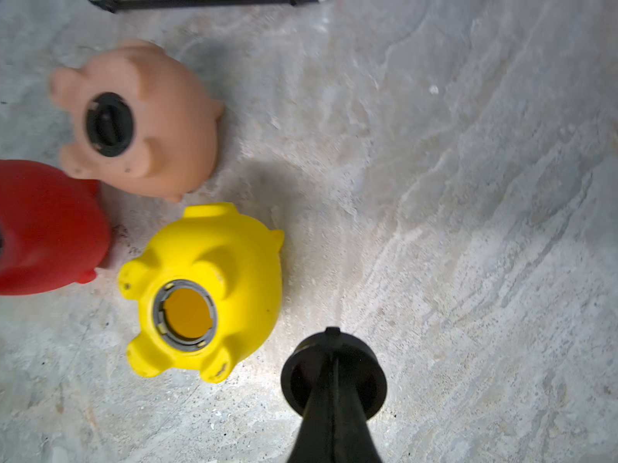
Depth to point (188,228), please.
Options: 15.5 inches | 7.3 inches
7.3 inches

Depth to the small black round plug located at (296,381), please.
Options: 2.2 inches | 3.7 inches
3.7 inches

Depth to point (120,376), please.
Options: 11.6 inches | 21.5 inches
11.6 inches

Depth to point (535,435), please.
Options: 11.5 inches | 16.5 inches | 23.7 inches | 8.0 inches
8.0 inches

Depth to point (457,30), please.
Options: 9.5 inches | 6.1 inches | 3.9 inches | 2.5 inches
9.5 inches

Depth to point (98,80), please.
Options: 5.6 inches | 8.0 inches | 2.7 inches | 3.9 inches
8.0 inches

